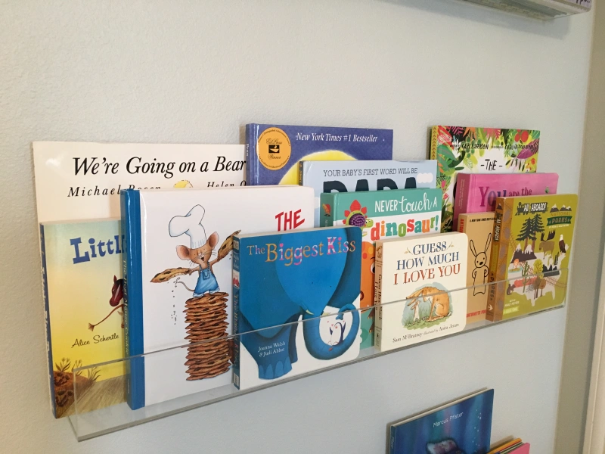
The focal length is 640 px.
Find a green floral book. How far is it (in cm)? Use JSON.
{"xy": [529, 254], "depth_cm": 96.6}
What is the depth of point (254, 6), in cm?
76.7
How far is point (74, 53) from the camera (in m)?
0.676
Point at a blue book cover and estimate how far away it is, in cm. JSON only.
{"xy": [295, 302], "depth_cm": 75.4}
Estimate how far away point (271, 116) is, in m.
0.797
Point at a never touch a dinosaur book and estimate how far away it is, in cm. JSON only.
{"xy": [381, 226], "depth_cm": 83.7}
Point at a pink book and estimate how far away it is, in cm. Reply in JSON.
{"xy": [496, 188], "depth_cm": 95.5}
